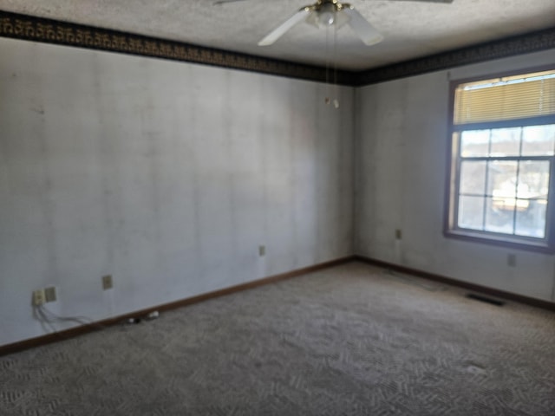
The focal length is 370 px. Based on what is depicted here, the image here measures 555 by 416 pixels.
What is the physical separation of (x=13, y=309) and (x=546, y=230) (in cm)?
472

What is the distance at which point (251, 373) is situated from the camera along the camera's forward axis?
254cm

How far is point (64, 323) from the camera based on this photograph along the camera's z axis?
3098mm

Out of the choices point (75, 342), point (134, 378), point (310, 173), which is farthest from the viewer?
point (310, 173)

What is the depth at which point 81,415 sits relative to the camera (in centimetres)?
216

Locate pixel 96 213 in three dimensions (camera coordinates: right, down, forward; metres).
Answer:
(-1.58, 0.05, 3.21)

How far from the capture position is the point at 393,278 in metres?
4.51

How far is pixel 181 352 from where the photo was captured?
2.84m

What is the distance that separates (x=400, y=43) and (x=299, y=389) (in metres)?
3.31

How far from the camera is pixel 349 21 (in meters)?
2.17

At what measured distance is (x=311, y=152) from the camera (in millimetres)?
4750

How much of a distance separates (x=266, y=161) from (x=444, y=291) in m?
2.46

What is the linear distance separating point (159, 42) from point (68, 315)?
256 centimetres

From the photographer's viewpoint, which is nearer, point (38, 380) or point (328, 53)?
point (38, 380)

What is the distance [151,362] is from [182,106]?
91.8 inches

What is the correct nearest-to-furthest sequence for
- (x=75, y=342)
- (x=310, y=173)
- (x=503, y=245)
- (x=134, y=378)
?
(x=134, y=378) → (x=75, y=342) → (x=503, y=245) → (x=310, y=173)

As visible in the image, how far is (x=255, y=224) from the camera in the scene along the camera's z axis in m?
4.27

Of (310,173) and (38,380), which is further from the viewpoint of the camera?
(310,173)

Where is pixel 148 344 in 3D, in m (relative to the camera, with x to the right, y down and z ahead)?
(-1.04, 1.10, 2.97)

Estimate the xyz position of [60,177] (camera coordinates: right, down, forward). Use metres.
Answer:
(-1.78, -0.25, 3.03)

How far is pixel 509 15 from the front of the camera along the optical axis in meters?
2.95

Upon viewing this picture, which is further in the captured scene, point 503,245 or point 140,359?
point 503,245

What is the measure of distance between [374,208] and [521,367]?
277 cm
